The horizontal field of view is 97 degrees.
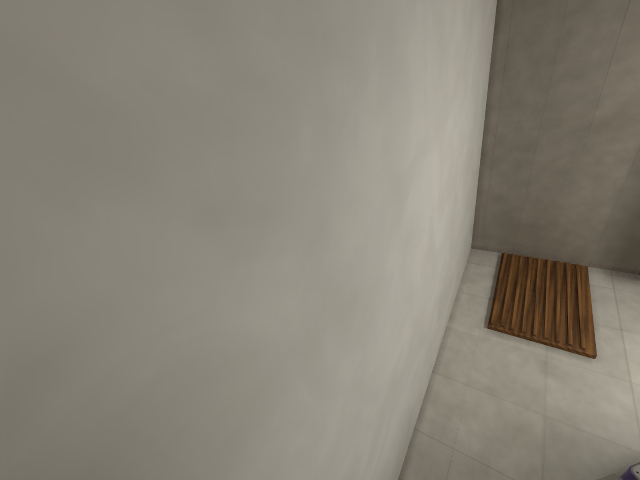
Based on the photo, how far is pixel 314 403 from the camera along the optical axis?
68.7 centimetres

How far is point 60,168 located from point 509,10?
2788mm

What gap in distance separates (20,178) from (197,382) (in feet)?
0.997

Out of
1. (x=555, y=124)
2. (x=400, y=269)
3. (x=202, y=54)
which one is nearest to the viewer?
(x=202, y=54)

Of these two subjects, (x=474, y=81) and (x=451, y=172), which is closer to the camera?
(x=451, y=172)

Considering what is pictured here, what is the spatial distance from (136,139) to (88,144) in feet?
0.135

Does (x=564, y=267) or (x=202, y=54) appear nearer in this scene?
(x=202, y=54)

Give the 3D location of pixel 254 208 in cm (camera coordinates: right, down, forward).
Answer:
(-9.8, -4.7, 42.8)

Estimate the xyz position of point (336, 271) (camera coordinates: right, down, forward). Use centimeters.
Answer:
(3.9, 7.4, 67.4)

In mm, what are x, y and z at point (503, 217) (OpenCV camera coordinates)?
(1824, -224, 2843)

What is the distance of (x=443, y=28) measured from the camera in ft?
3.501

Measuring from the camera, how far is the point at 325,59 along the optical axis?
51.3 centimetres

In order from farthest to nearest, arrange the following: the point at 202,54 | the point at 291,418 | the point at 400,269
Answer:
the point at 400,269 → the point at 291,418 → the point at 202,54

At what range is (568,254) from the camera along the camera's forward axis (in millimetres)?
2726

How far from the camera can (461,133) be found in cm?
168.6

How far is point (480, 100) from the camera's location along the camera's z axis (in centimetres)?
209.0

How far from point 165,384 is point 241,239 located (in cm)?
20.5

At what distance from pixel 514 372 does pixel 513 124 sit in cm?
194.8

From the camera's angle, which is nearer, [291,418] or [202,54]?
[202,54]

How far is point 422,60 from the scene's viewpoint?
0.933 m

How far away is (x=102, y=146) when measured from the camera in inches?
10.32

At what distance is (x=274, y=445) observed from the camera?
0.573m

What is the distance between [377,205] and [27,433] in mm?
752
